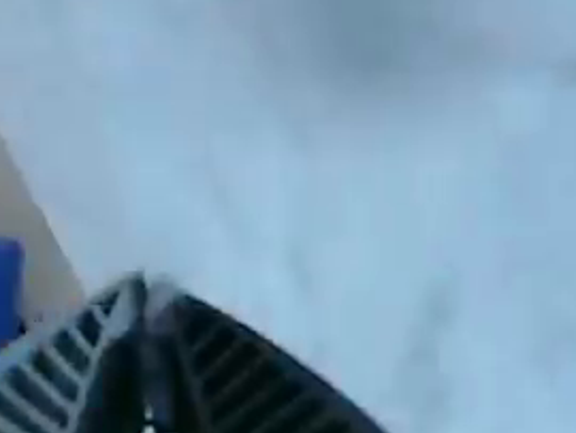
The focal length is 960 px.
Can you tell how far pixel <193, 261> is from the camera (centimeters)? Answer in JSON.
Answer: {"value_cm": 15.3}
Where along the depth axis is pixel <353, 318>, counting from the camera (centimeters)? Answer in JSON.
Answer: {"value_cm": 16.1}
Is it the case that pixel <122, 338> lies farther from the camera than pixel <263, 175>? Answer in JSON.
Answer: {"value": false}
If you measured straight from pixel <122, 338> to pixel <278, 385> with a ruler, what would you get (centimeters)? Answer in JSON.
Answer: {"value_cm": 2.1}
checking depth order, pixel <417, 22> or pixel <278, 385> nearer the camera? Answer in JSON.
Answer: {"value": "pixel <278, 385>"}
